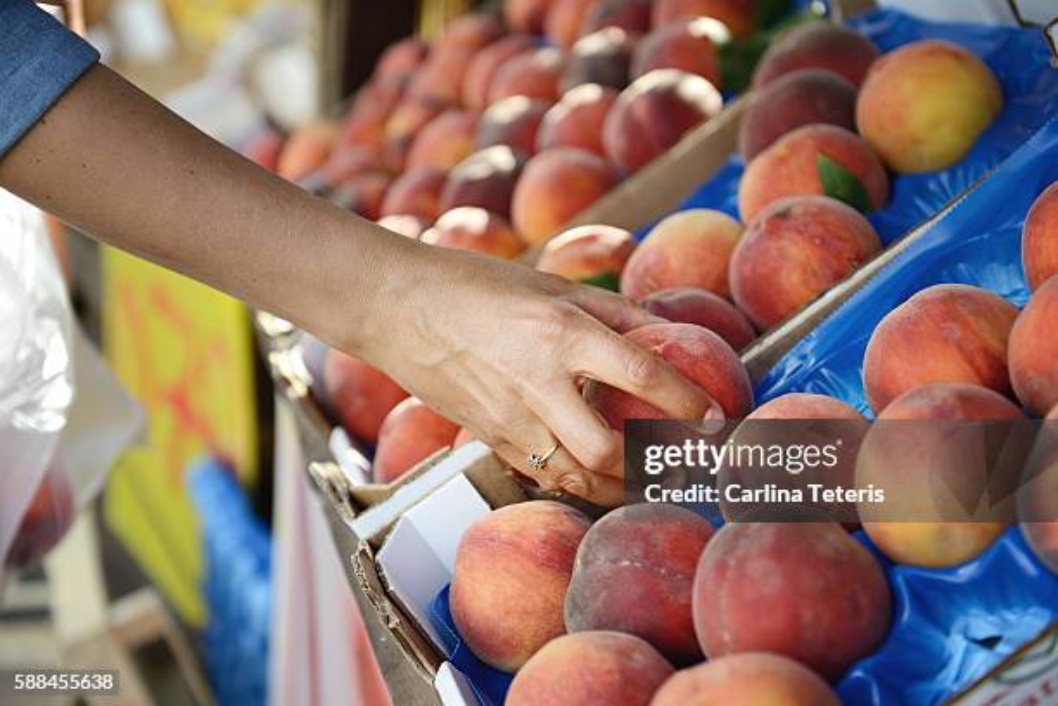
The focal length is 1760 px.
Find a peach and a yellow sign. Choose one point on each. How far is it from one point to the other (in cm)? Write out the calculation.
Peach: pixel (790, 594), depth ≈ 61.5 cm
Yellow sign: pixel (178, 407), depth ≈ 156.8 cm
Offset in the image plane ≈ 40.6 cm
Depth offset = 156.8 - 61.5 = 95.3 cm
Distance = √(offset in the image plane² + depth offset²) = √(40.6² + 95.3²) = 103.6 cm
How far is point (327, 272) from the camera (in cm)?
72.3
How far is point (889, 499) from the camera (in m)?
0.63
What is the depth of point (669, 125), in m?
1.06
